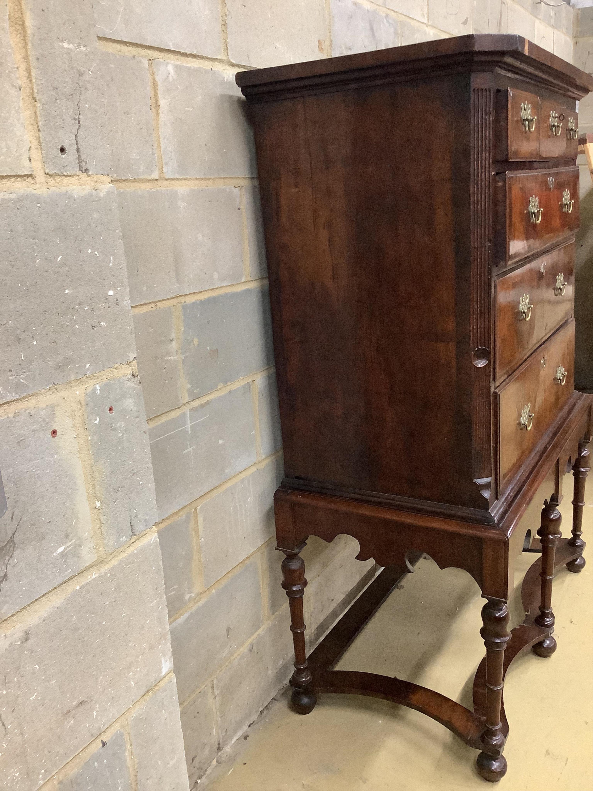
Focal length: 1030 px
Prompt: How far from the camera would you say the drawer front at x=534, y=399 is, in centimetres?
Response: 218.3 centimetres.

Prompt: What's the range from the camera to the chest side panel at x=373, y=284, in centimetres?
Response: 199.2 centimetres.

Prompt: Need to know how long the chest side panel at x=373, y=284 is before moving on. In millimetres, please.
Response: 783 millimetres.

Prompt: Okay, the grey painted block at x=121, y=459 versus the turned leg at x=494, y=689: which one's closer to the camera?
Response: The grey painted block.

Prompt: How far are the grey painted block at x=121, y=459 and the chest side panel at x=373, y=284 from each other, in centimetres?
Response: 66.6 centimetres.

